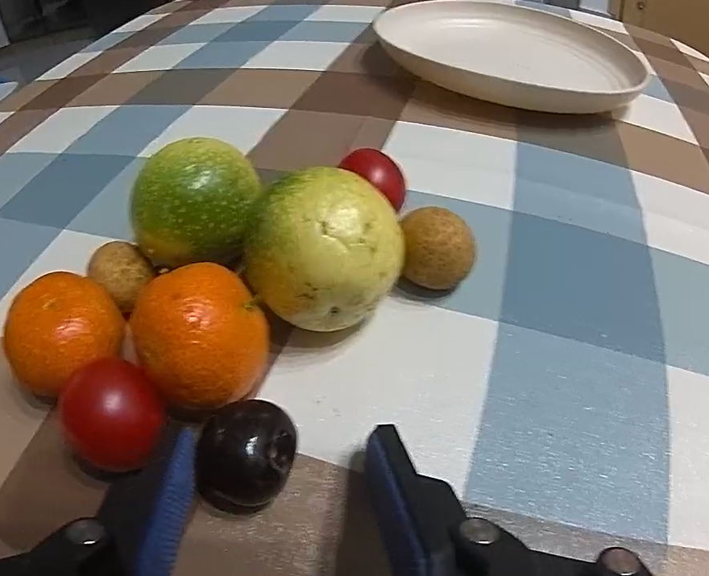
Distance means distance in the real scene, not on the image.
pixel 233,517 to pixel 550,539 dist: 0.08 m
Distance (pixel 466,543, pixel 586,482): 0.06 m
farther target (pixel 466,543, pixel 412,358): pixel 412,358
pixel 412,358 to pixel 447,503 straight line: 0.07 m
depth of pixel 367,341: 0.16 m
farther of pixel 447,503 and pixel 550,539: pixel 550,539
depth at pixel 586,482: 0.12 m
